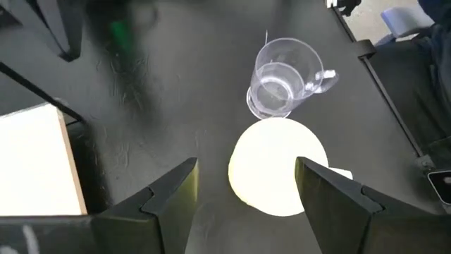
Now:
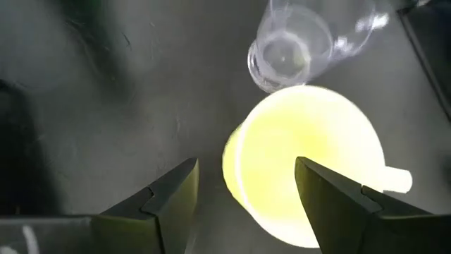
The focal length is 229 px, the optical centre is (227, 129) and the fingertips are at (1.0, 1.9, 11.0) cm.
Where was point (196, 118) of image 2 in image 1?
[210, 139]
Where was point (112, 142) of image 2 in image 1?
[151, 156]
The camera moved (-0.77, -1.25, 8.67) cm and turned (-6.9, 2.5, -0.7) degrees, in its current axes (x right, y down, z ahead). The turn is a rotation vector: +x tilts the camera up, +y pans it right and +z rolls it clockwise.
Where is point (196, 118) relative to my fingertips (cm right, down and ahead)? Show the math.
In image 1: (210, 139)
Lens distortion: small
Corrected for the turn = (210, 139) rotated by (6.9, -2.5, 0.7) degrees = (200, 111)
Parallax in y = 111 - 118 = -7 px, too small to triangulate
Estimated depth ≈ 21.8 cm
Right of the camera = (x - centre x) × depth / focal length = (196 - 227) × 21.8 / 229 = -3.0 cm
Down from the camera = (y - centre y) × depth / focal length = (118 - 129) × 21.8 / 229 = -1.0 cm
Offset = (right, down, depth) - fingertips = (-3.0, -1.0, 21.8) - (1.0, 1.9, 11.0) = (-4.0, -2.9, 10.8) cm
Between the fingers? no
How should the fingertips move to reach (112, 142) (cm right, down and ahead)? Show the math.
In image 1: (151, 156)
Lens distortion: small
Corrected for the turn = (151, 156) rotated by (6.9, -2.5, 0.7) degrees = (140, 127)
Parallax in x = 140 - 112 = 28 px
Pixels from centre = 140 - 227 = -87 px
Depth = (focal length × move right - pixels from centre × move ahead) / parallax = (229 × (-0.77) - (-87) × 8.67) / 28 = (-176.33 - (-754.29)) / 28 = 577.96 / 28 = 20.6 cm
Right of the camera = (x - centre x) × depth / focal length = (112 - 227) × 20.6 / 229 = -10.3 cm
Down from the camera = (y - centre y) × depth / focal length = (142 - 129) × 20.6 / 229 = 1.2 cm
Offset = (right, down, depth) - fingertips = (-10.3, 1.2, 20.6) - (1.0, 1.9, 11.0) = (-11.3, -0.7, 9.6) cm
Between the fingers? no
